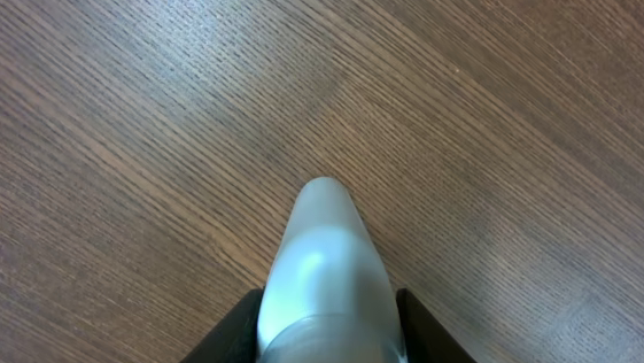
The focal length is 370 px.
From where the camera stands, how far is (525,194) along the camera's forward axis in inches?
7.02

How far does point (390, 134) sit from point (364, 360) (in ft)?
0.38

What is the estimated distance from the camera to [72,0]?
157 mm

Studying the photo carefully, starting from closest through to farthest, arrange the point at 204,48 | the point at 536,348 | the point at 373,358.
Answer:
the point at 373,358, the point at 204,48, the point at 536,348

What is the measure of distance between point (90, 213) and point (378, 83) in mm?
141

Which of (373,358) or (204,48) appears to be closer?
(373,358)

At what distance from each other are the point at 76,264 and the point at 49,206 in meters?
0.03

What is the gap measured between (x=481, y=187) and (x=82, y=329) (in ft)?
0.65

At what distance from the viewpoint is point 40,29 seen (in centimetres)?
15.8

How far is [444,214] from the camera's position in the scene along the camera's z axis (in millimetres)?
177

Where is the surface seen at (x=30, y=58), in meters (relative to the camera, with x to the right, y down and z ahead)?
(-0.123, -0.052, 0.159)

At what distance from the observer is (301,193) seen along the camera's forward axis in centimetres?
16.8

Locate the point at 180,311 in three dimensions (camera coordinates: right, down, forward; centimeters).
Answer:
(-6.5, 6.0, 17.5)

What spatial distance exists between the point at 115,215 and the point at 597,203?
0.756 feet

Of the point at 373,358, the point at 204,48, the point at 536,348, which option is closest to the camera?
the point at 373,358

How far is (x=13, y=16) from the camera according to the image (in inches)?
6.16

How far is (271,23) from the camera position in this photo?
0.16 meters

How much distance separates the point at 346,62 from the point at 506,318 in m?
0.15

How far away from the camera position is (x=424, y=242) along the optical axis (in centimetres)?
17.8

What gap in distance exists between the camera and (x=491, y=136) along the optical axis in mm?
174

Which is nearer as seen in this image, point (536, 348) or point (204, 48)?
point (204, 48)

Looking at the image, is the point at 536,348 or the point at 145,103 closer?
the point at 145,103

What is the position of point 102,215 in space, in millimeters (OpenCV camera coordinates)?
(-97, 15, 168)
